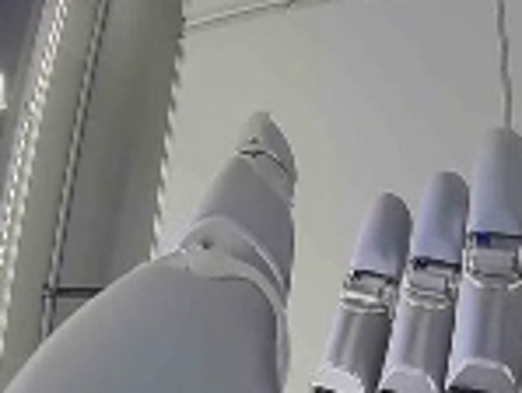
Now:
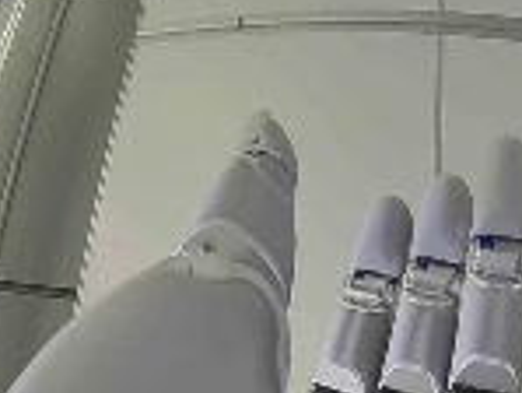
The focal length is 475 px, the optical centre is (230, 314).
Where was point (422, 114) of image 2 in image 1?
[486, 68]
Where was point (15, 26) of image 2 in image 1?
[59, 35]
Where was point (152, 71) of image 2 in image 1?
[204, 60]
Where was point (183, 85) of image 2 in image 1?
[238, 70]
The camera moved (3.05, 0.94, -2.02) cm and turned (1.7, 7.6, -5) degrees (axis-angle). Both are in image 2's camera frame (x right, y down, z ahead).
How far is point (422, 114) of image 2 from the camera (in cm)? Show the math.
Same point in image 1: (486, 68)
Lens distortion: too large to triangulate
Depth by eye ~ 94.4 cm
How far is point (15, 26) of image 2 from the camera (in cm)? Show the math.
Same point in image 1: (59, 35)
Lens distortion: too large to triangulate
Depth by eye ~ 187.0 cm
